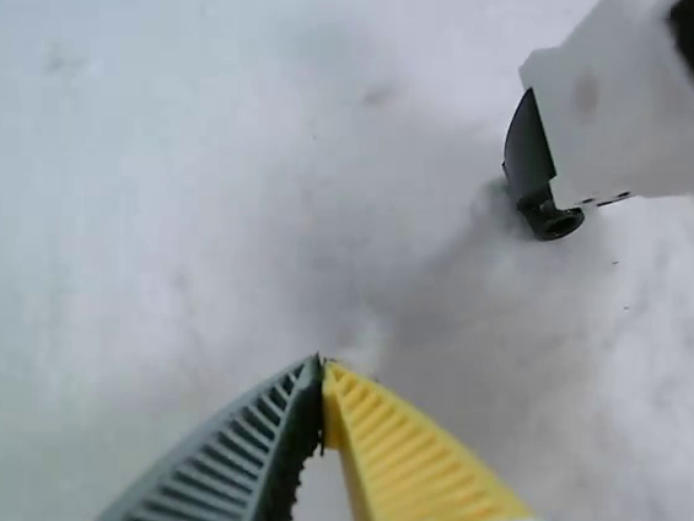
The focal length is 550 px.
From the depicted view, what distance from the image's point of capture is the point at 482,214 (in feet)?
0.705

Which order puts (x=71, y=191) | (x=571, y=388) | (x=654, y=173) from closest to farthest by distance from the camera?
1. (x=654, y=173)
2. (x=571, y=388)
3. (x=71, y=191)

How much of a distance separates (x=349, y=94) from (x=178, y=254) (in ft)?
0.345

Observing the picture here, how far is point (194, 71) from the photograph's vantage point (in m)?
0.260

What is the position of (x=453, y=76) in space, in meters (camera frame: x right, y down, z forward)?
(0.049, -0.084, 0.253)

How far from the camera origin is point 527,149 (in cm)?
16.2

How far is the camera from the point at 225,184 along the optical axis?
0.225 metres

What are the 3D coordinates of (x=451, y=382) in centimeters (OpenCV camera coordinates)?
(3.4, 4.0, 18.3)

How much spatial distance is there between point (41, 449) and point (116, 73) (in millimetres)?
170

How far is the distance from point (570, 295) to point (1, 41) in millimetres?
291

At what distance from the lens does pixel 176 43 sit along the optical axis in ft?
0.886

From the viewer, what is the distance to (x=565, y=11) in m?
0.272

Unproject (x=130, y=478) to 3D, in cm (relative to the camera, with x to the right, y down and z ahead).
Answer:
(-6.5, 6.6, 17.1)

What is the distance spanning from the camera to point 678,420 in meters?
0.174

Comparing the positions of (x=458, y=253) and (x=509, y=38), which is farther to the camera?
(x=509, y=38)

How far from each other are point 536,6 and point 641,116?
187 mm

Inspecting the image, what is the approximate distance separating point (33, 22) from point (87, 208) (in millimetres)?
132

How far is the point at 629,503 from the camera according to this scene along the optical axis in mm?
163

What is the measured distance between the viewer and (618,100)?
122 millimetres

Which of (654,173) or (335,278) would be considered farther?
(335,278)

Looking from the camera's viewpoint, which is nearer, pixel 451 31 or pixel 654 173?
pixel 654 173

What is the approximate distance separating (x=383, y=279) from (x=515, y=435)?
0.223 ft

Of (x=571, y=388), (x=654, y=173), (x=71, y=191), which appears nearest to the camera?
(x=654, y=173)
